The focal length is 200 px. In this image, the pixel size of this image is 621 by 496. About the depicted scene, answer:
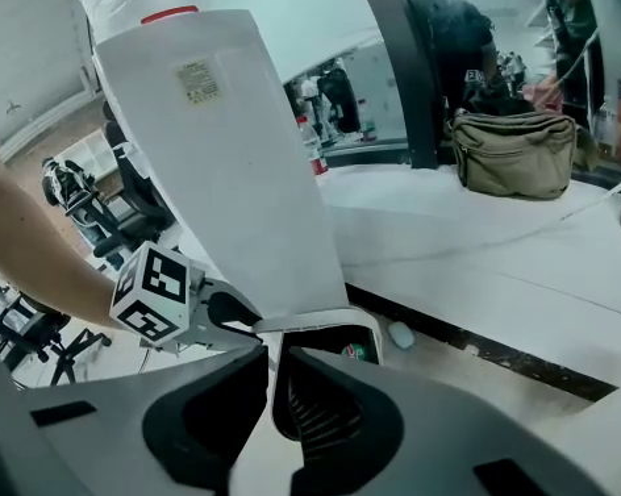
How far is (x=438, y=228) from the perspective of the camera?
36.1 cm

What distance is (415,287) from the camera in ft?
1.583

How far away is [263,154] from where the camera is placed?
1.075 feet

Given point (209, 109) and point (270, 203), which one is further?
point (270, 203)

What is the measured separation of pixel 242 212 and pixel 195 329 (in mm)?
211

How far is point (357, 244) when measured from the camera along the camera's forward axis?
20.93 inches

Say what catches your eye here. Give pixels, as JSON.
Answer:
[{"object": "container", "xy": [315, 340]}]

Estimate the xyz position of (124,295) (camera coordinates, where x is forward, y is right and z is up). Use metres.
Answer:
(0.130, -0.166, -0.044)

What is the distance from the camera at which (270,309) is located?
1.475 ft

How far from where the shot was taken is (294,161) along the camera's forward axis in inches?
14.82

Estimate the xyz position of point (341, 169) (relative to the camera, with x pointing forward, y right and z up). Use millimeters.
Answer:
(729, 121, 295)

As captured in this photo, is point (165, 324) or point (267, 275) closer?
point (165, 324)

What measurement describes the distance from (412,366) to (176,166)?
2.293 ft

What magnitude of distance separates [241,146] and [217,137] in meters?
0.043

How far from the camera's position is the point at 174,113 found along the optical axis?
0.210m

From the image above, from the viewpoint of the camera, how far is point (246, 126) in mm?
292

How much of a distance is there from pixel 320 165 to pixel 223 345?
1.953ft

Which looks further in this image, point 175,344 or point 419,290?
point 419,290
